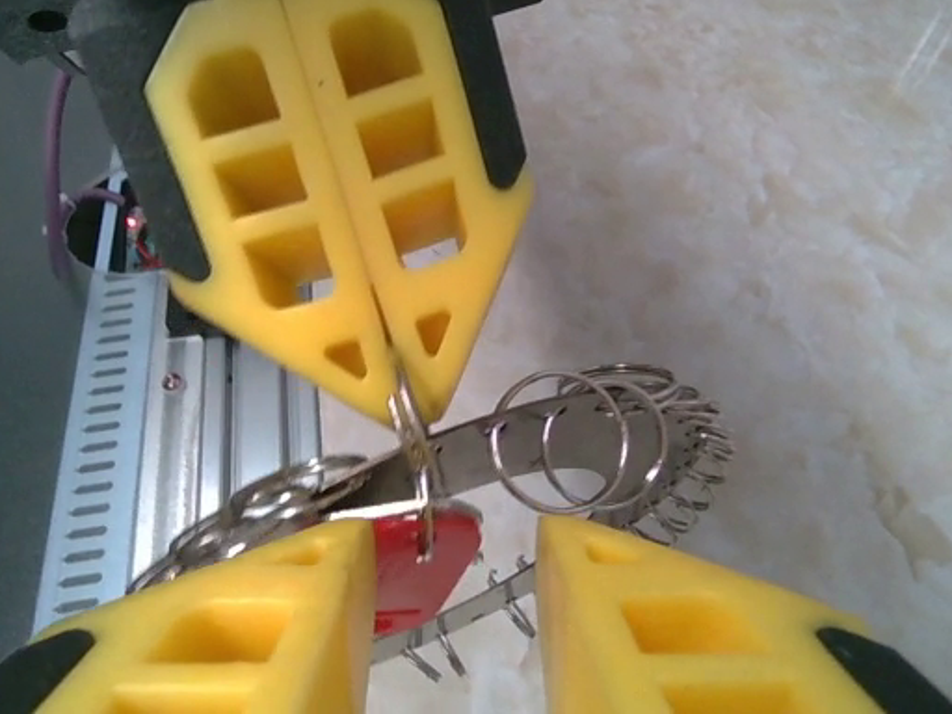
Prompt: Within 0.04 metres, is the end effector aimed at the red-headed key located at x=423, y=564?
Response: Yes.

